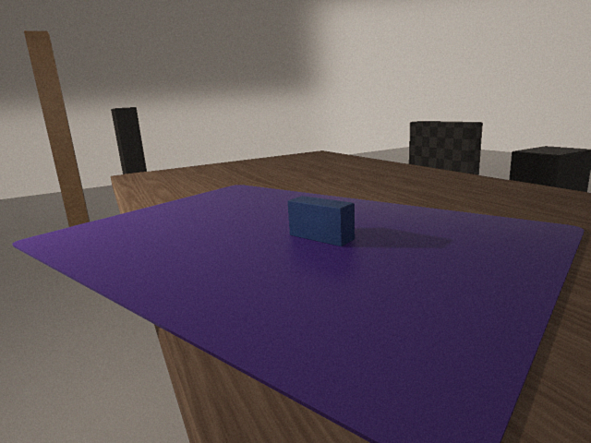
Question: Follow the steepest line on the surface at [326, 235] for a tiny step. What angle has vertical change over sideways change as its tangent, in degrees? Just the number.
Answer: 90

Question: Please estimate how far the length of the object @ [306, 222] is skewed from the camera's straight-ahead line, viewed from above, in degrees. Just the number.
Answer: 49

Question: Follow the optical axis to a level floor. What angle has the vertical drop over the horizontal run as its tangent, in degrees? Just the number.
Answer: 17

